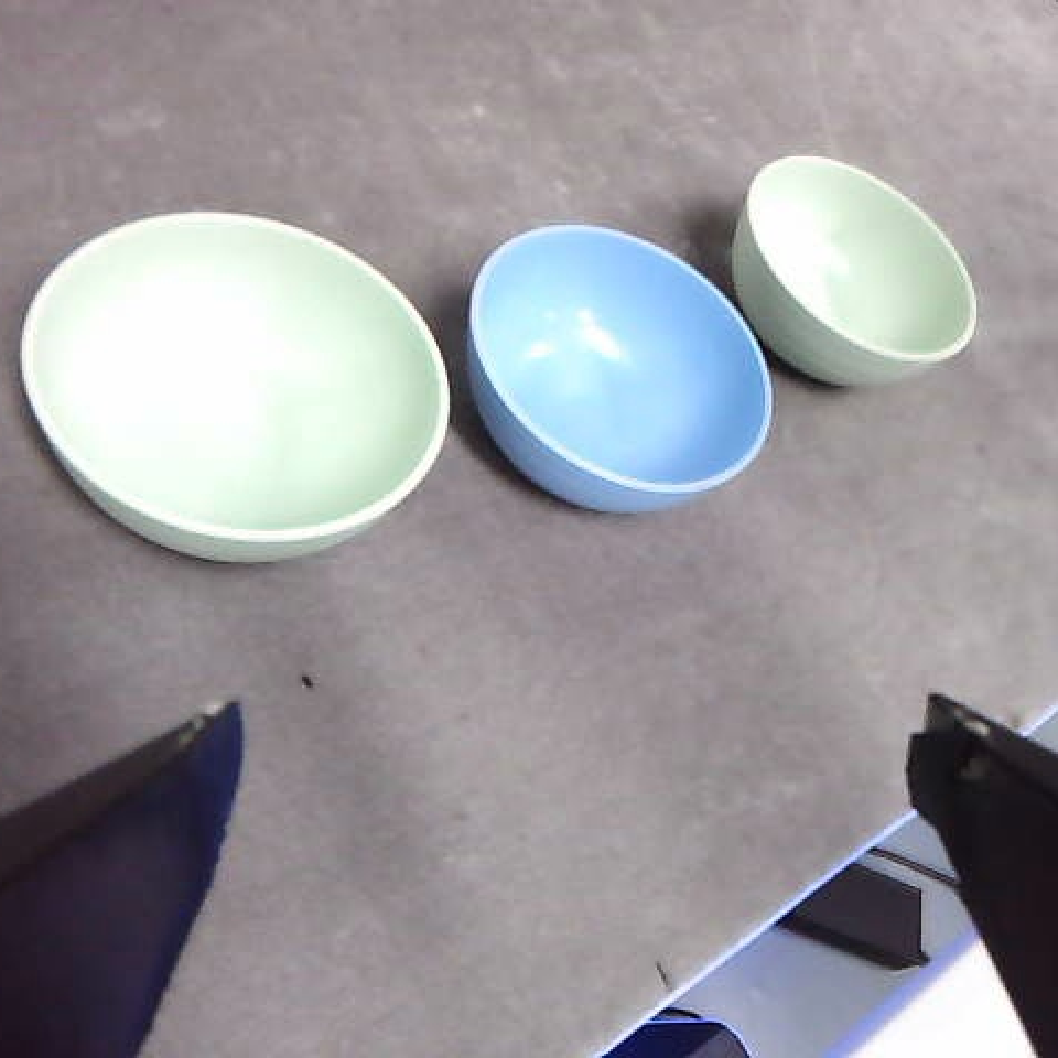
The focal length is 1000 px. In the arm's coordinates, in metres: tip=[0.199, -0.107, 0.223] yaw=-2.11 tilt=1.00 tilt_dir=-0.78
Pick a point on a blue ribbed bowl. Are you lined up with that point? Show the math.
Blue ribbed bowl: at (616, 364)
Spot straight below the gripper: (337, 1006)
Offset right in the picture ≈ 0.090 m
Offset up in the picture ≈ 0.280 m
Picture right, in the arm's axes = (cos(yaw), sin(yaw)) = (cos(-2.11), sin(-2.11)) = (-0.513, -0.858)
Picture up, in the arm's axes = (-sin(yaw), cos(yaw)) = (0.858, -0.513)
Move = offset right × picture right + offset up × picture up = 0.090 × (-0.513, -0.858) + 0.280 × (0.858, -0.513) = (0.194, -0.221) m
New position = tip + move = (0.199, -0.107) + (0.194, -0.221) = (0.393, -0.328) m
Length of the move = √(0.194² + (-0.221)²) = 0.294 m
Lined up (within 0.02 m)? 0.294 ≥ 0.02, so no
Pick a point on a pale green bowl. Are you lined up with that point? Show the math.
Pale green bowl: at (239, 382)
Spot straight below the gripper: (337, 1006)
Offset right in the picture ≈ -0.070 m
Offset up in the picture ≈ 0.216 m
Picture right, in the arm's axes = (cos(yaw), sin(yaw)) = (cos(-2.11), sin(-2.11)) = (-0.513, -0.858)
Picture up, in the arm's axes = (-sin(yaw), cos(yaw)) = (0.858, -0.513)
Move = offset right × picture right + offset up × picture up = -0.070 × (-0.513, -0.858) + 0.216 × (0.858, -0.513) = (0.221, -0.051) m
New position = tip + move = (0.199, -0.107) + (0.221, -0.051) = (0.420, -0.158) m
Length of the move = √(0.221² + (-0.051)²) = 0.227 m
Lined up (within 0.02 m)? 0.227 ≥ 0.02, so no
